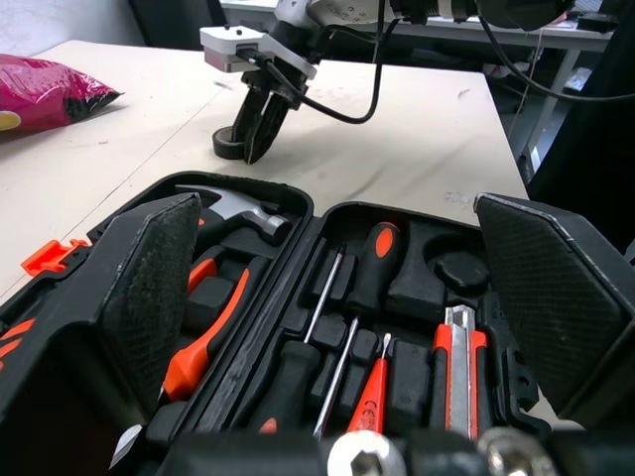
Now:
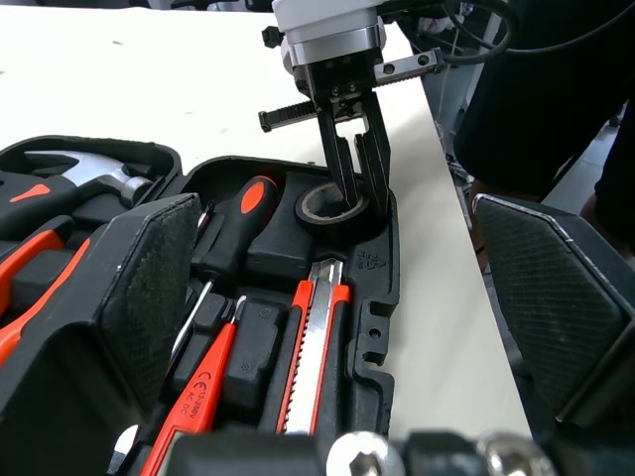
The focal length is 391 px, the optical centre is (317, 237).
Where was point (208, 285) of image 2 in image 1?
[356, 321]
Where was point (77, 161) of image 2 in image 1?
[220, 196]
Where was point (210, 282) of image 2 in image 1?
[357, 318]
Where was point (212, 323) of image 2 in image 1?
[369, 357]
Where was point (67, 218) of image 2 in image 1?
[222, 248]
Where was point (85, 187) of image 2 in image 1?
[231, 221]
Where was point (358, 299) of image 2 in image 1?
[498, 347]
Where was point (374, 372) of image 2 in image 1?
[530, 418]
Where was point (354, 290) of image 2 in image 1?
[492, 337]
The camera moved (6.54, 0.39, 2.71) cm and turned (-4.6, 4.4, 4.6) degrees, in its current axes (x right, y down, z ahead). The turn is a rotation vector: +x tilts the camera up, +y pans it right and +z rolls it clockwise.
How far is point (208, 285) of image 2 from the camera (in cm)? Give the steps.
Match in image 1: (356, 321)
Lens distortion: small
Without the rotation = (356, 321) rotated by (4.6, -4.4, -4.6) degrees = (331, 286)
Disparity in x = 331 - 208 = 123 px
Pixels from centre = 331 - 317 = 14 px
Depth = (focal length * move right - pixels from centre * move ahead) / disparity = (391 * 6.54 - 14 * 2.71) / 123 = (2557.14 - 37.94) / 123 = 2519.2 / 123 = 20.5 cm
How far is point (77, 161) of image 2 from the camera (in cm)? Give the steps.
Match in image 1: (220, 196)
Lens distortion: small
Without the rotation = (220, 196) rotated by (4.6, -4.4, -4.6) degrees = (182, 172)
Disparity in x = 182 - 77 = 105 px
Pixels from centre = 182 - 317 = -135 px
Depth = (focal length * move right - pixels from centre * move ahead) / disparity = (391 * 6.54 - (-135) * 2.71) / 105 = (2557.14 - (-365.85)) / 105 = 2922.99 / 105 = 27.8 cm
